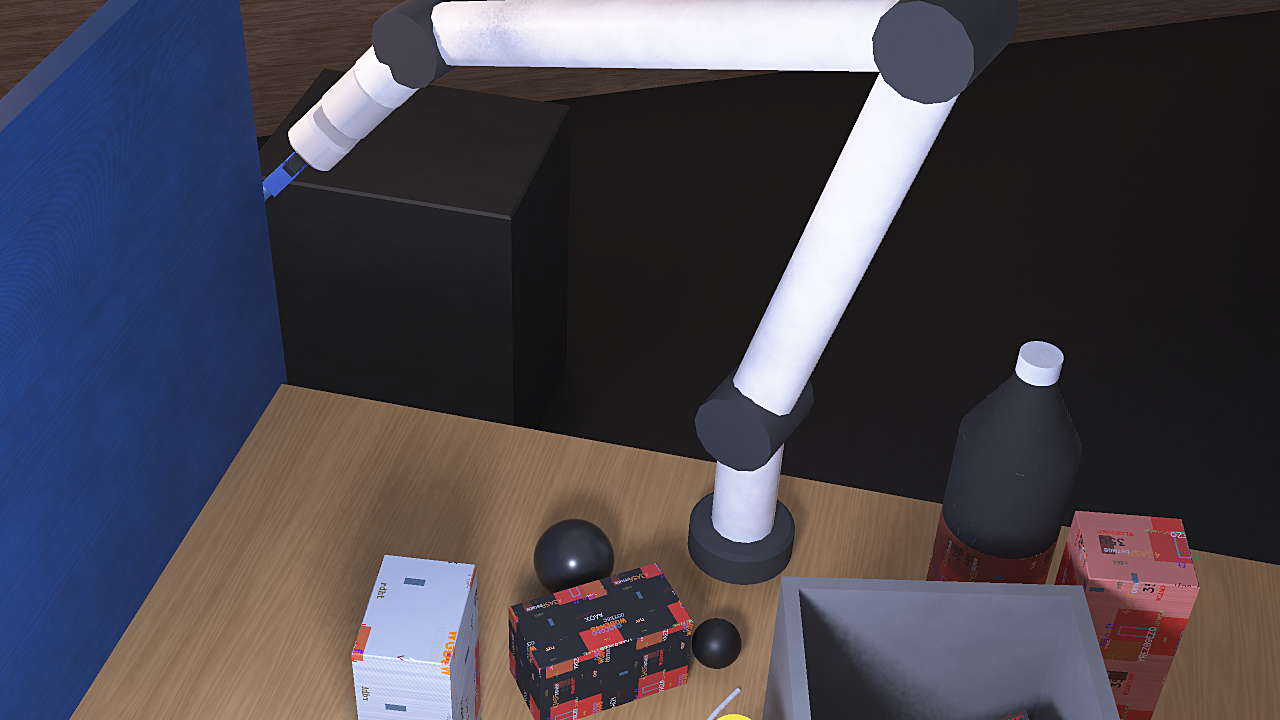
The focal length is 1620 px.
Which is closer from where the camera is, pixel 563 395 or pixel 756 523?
pixel 756 523

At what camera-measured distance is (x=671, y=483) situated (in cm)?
145.6

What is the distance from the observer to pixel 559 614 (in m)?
1.230

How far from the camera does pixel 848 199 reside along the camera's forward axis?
110.3 centimetres

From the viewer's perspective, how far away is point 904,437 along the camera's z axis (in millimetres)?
2843

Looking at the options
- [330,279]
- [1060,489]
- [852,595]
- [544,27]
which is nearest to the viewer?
[852,595]

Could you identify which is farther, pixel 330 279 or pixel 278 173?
pixel 330 279

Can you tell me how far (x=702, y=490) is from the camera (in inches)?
57.09

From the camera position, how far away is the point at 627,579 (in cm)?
126.1

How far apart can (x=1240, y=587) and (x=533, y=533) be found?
607 millimetres

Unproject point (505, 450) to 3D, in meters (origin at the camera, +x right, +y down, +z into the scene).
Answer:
(-0.123, 0.083, 1.481)

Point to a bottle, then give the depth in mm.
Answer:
(1009, 479), 1136 mm

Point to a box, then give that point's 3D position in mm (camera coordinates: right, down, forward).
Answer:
(599, 644), at (-30, 212, 1209)

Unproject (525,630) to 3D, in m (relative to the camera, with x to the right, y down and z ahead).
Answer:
(-0.086, 0.203, 1.216)

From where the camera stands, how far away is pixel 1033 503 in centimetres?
114.7

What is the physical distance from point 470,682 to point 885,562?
1.331 feet

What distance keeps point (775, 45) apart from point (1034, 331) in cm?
212.0

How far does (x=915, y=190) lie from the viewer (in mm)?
3469

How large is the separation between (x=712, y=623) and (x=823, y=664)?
18.0 centimetres
